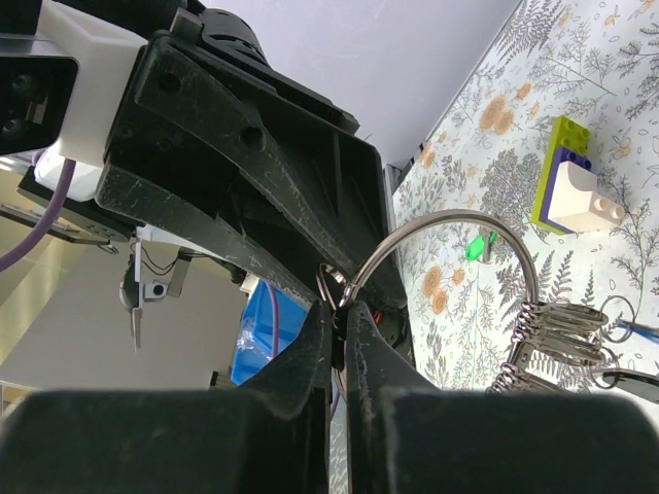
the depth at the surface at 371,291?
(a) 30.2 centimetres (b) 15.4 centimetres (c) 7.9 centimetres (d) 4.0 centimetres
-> (b) 15.4 centimetres
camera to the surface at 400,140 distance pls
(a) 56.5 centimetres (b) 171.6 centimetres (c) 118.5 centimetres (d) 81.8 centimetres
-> (d) 81.8 centimetres
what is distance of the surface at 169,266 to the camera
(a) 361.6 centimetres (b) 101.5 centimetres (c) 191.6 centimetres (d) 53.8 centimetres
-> (b) 101.5 centimetres
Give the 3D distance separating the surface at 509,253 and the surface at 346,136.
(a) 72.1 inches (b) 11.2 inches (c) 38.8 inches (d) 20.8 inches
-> (b) 11.2 inches
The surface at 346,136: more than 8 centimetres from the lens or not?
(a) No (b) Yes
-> (b) Yes
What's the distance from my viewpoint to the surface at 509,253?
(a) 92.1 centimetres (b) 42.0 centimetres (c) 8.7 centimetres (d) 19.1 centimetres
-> (b) 42.0 centimetres
